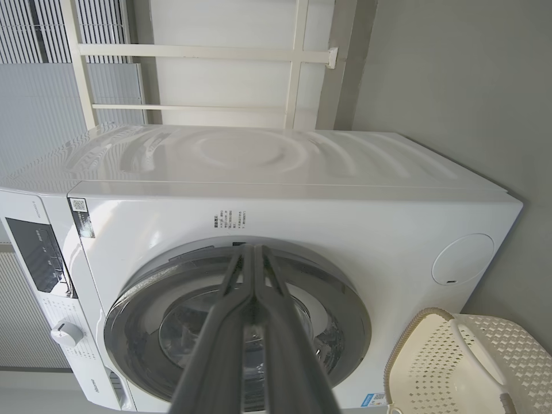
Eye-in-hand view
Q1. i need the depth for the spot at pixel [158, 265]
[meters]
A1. 0.371 m

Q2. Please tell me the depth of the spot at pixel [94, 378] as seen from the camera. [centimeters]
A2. 51.9 cm

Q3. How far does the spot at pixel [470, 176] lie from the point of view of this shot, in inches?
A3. 19.0 in

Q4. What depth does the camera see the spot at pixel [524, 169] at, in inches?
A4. 17.3 in

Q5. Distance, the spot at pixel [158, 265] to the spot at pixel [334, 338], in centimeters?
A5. 31.2 cm

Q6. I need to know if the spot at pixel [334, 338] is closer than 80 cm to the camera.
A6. yes

